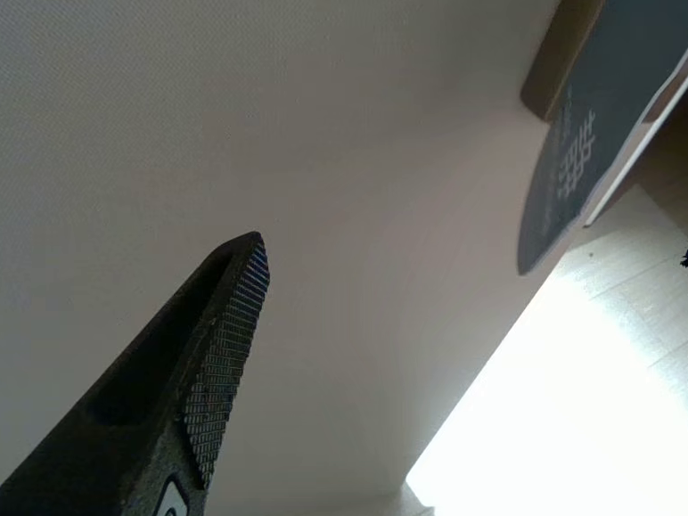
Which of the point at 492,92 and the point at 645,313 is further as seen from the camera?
the point at 645,313

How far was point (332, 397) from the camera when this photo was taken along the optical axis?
56.2 centimetres

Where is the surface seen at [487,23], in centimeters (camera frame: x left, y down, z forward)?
(-6.1, -10.0, 24.4)

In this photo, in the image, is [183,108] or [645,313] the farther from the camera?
[645,313]

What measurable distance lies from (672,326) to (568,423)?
403mm

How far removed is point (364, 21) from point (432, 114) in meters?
0.07

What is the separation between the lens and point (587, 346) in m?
1.24

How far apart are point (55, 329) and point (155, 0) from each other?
21.9 centimetres

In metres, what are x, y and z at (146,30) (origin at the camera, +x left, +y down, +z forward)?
(0.067, -0.079, 0.216)

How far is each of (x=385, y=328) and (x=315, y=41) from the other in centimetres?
27.7

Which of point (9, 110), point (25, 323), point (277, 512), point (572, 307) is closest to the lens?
point (9, 110)

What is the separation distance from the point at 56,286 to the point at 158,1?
17.7cm

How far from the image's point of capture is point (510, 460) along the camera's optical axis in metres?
1.08

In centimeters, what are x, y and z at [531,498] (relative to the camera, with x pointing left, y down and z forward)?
(-35.1, 45.2, 104.2)

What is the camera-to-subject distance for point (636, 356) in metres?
1.23

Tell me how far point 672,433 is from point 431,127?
115.4 cm

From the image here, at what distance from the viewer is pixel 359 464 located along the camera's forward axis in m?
0.80

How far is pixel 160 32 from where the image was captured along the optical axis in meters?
0.22

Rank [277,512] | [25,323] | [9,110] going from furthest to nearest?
[277,512], [25,323], [9,110]

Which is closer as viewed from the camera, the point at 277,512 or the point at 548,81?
the point at 548,81

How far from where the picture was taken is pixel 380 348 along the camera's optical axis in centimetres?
49.5

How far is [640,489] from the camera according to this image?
106.9cm

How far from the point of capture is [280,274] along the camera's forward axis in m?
0.37
